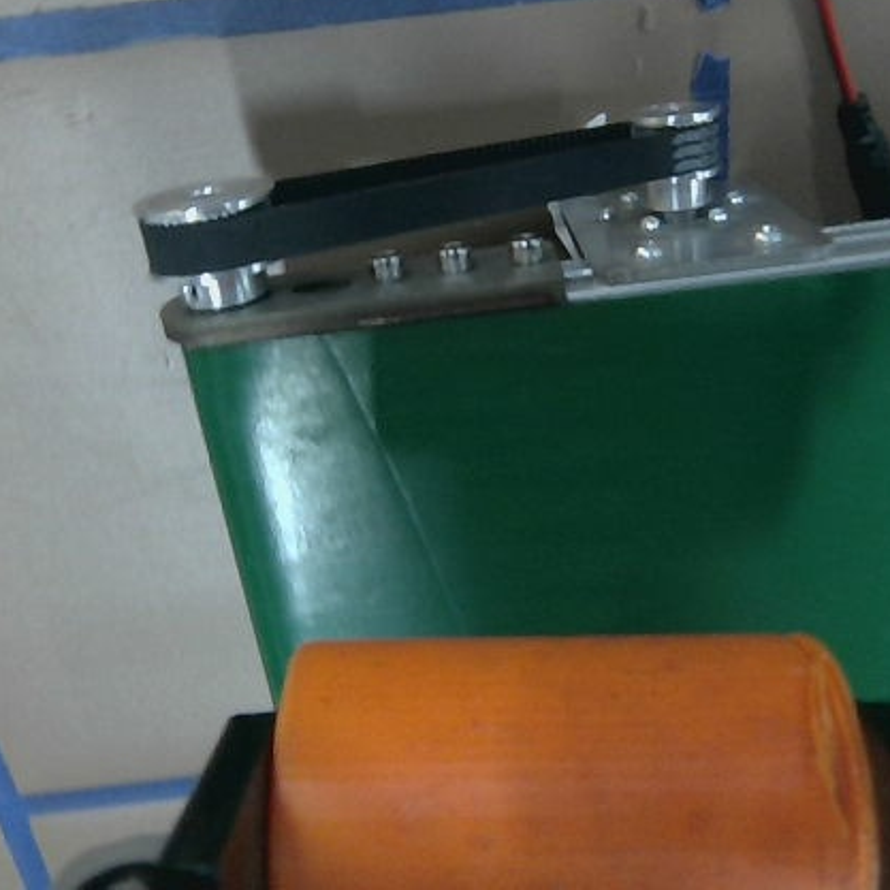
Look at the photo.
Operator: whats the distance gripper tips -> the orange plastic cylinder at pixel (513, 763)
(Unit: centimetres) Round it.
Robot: 3
